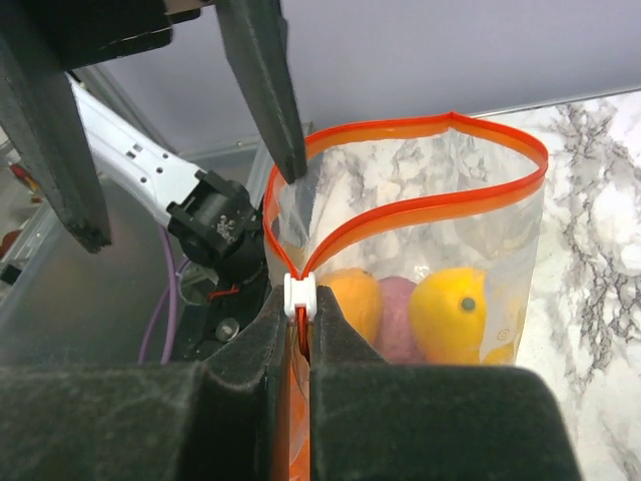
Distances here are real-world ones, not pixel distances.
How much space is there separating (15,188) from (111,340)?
224.4 centimetres

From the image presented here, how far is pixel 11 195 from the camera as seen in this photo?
2.153 metres

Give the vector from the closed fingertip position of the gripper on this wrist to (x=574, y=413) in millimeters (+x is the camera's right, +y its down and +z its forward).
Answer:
(212, 121, 170)

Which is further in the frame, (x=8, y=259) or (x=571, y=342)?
(x=8, y=259)

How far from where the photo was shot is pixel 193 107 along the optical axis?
68.0 cm

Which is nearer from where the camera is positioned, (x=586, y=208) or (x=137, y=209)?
(x=586, y=208)

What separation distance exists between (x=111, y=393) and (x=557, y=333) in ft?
1.338

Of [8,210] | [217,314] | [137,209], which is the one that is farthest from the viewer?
[8,210]

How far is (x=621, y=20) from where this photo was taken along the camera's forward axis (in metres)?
0.487

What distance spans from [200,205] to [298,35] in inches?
12.20

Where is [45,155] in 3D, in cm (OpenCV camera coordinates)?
(-5.7, -1.8, 7.9)

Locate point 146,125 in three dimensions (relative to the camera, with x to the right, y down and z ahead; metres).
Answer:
(-0.322, -0.213, 0.713)

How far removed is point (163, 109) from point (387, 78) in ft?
1.286

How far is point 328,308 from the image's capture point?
116 millimetres

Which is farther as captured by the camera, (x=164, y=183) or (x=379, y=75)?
(x=379, y=75)

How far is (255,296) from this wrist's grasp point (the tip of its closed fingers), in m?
0.343

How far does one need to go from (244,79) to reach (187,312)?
453 mm

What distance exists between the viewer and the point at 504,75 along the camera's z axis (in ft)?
1.834

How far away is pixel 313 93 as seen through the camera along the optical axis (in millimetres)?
627

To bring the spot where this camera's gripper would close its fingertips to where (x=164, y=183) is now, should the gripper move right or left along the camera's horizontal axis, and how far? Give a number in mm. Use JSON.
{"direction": "left", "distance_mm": 154}

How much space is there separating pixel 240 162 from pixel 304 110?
0.141m

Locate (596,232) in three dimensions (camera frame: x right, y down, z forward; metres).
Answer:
(0.284, -0.010, 0.404)

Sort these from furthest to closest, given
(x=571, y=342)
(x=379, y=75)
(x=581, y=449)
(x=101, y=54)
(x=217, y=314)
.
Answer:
(x=379, y=75), (x=217, y=314), (x=571, y=342), (x=581, y=449), (x=101, y=54)

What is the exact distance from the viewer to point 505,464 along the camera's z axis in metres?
0.029

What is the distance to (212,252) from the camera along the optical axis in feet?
1.378

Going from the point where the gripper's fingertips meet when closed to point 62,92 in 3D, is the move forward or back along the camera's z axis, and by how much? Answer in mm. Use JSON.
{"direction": "back", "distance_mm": 45}

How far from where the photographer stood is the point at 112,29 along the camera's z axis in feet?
0.410
